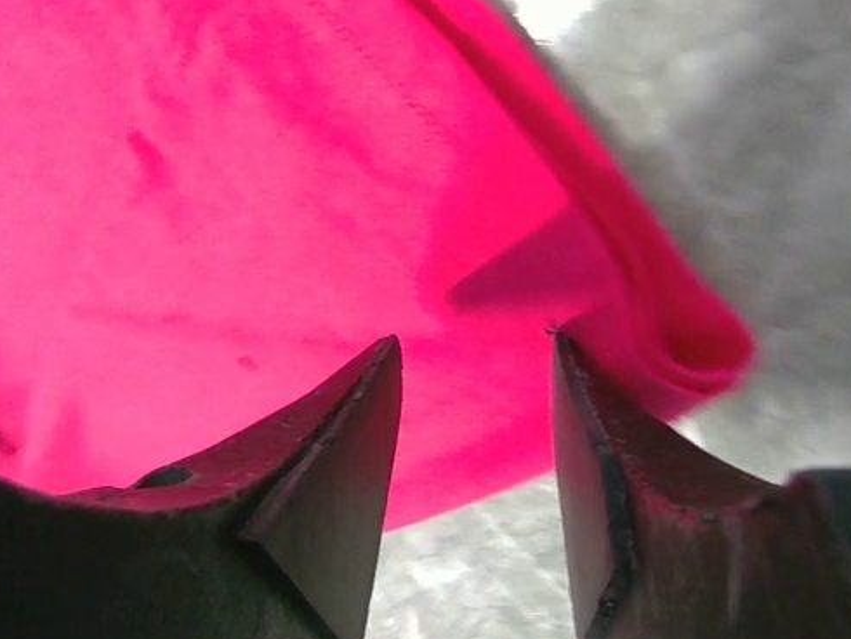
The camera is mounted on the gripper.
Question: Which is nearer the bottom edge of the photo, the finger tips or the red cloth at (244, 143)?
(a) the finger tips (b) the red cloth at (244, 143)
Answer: a

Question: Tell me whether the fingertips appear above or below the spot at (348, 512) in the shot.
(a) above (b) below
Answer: a

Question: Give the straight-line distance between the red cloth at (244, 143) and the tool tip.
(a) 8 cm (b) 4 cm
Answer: a

